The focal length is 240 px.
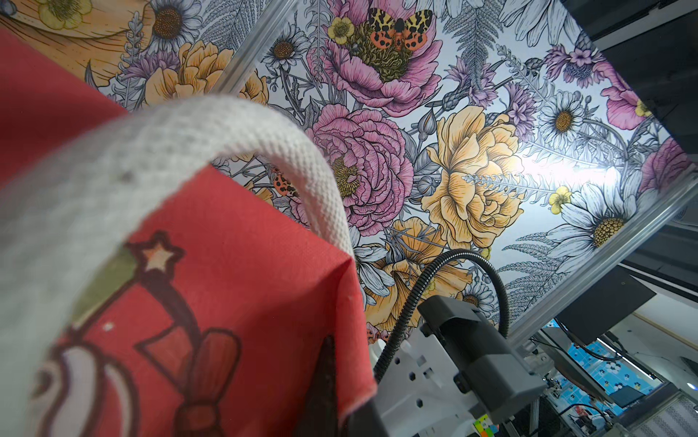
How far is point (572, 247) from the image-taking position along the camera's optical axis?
2.287 ft

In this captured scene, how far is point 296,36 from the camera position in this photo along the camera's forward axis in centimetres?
62.1

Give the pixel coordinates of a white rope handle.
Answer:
(211, 128)

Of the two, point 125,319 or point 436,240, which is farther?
point 436,240

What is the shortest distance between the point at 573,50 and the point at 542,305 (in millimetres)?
650

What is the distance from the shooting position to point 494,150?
658 millimetres

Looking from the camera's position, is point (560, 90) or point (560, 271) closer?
point (560, 90)

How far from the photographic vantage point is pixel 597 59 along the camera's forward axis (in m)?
0.613

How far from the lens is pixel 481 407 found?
194 mm

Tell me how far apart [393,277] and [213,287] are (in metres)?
0.707

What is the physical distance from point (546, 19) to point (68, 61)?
953mm

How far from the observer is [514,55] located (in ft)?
2.023

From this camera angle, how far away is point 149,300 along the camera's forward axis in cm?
6.3

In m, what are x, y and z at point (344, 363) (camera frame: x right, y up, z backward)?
(0.001, -0.042, -0.072)

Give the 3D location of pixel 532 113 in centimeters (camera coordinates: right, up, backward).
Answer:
(49.8, 24.1, -63.9)

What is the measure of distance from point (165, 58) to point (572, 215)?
1036 millimetres

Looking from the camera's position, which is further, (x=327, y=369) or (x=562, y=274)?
(x=562, y=274)

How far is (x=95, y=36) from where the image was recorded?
0.345 meters
